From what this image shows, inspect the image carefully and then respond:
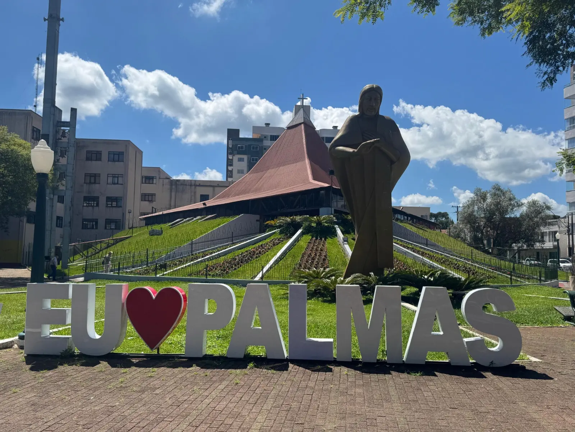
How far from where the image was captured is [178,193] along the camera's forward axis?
2287 inches

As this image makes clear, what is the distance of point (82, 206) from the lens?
159ft

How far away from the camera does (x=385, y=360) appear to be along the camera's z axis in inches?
247

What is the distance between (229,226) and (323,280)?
17.8 meters

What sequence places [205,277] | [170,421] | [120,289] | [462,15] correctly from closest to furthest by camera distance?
1. [170,421]
2. [120,289]
3. [462,15]
4. [205,277]

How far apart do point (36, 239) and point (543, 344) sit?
9334 mm

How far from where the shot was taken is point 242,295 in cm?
1381

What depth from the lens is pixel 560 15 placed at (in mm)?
9641

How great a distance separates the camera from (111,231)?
48281 mm

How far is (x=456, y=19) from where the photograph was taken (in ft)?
37.4

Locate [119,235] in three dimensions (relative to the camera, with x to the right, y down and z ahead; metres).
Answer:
(-17.12, 1.96, 44.53)

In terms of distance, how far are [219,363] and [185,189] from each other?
5382 cm

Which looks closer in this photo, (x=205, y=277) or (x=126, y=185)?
(x=205, y=277)

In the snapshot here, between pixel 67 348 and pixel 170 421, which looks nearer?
pixel 170 421

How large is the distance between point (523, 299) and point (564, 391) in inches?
371

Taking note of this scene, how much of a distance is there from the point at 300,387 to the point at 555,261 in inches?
1092

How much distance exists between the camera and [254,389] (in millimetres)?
5160

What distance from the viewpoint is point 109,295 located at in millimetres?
6574

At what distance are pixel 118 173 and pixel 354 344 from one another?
46.4 metres

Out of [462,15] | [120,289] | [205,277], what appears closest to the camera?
[120,289]

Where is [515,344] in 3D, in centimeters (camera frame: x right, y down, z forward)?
(314, 177, 602)

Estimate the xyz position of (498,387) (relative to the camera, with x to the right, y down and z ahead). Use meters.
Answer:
(2.56, 2.08, 5.30)

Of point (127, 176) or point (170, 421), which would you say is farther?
point (127, 176)
